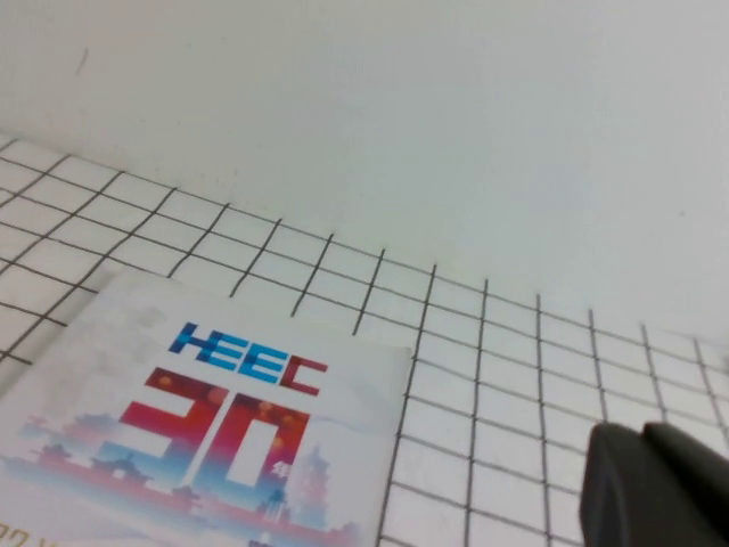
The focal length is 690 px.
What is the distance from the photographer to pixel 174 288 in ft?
1.665

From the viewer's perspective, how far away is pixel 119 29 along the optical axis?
1.866 feet

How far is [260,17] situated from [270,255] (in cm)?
19.0

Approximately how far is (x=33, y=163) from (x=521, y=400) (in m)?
0.461

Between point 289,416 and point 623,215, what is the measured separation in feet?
1.116

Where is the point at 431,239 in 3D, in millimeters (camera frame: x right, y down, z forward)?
(63, -45, 633)

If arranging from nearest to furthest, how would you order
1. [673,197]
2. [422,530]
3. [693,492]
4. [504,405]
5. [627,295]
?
[693,492], [422,530], [504,405], [673,197], [627,295]

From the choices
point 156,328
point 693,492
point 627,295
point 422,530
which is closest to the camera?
point 693,492

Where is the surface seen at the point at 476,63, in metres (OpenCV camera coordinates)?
(0.088, -0.173, 0.533)

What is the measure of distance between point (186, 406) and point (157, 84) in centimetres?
30.7

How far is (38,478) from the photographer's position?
35.5 cm

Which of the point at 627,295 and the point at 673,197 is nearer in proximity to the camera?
the point at 673,197

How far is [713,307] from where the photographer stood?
630 mm

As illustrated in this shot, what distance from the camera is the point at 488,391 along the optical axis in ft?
1.709

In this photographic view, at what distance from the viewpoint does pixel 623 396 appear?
0.560 m

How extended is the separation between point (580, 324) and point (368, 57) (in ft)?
0.984

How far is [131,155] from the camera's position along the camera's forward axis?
0.634m

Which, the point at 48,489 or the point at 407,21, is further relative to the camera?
the point at 407,21

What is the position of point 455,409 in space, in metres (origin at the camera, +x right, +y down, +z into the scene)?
(0.066, 0.087, 0.495)

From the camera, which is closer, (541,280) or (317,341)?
(317,341)

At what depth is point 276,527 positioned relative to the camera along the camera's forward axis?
0.365 metres

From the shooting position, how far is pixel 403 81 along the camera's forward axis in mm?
552

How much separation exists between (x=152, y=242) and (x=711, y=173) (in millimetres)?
453
